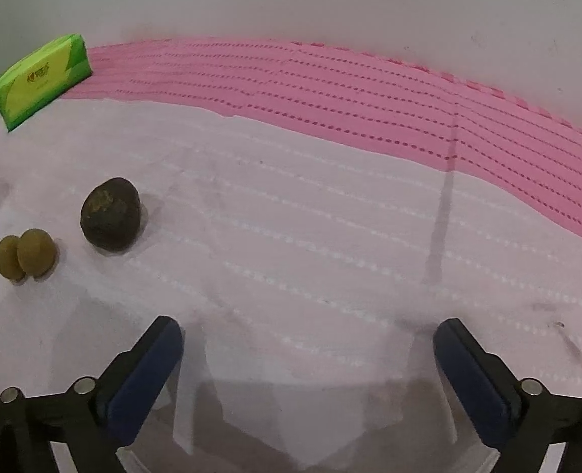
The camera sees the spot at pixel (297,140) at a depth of 18.0 cm.
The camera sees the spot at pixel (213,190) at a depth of 15.8 cm.
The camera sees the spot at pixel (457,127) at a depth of 18.7 cm.
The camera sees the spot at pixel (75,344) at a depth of 11.0 cm.
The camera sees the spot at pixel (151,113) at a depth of 21.2 cm.
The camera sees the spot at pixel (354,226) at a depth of 14.1 cm.
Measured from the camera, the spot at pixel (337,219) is 14.4 cm away.
